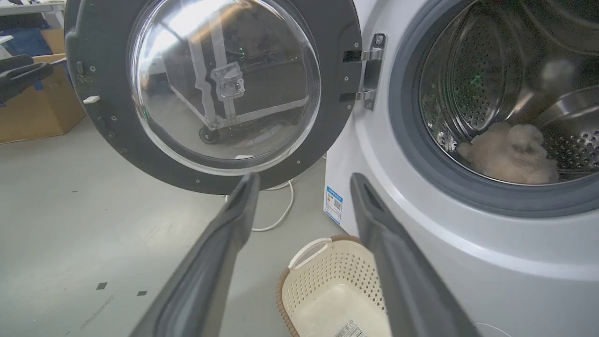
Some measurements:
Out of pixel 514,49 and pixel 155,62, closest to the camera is pixel 155,62.
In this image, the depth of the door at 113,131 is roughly 365 millimeters.
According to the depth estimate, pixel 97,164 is 1074 millimeters from the camera.
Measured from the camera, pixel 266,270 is 628 millimeters away.
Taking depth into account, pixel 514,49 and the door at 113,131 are 868 millimeters apart.
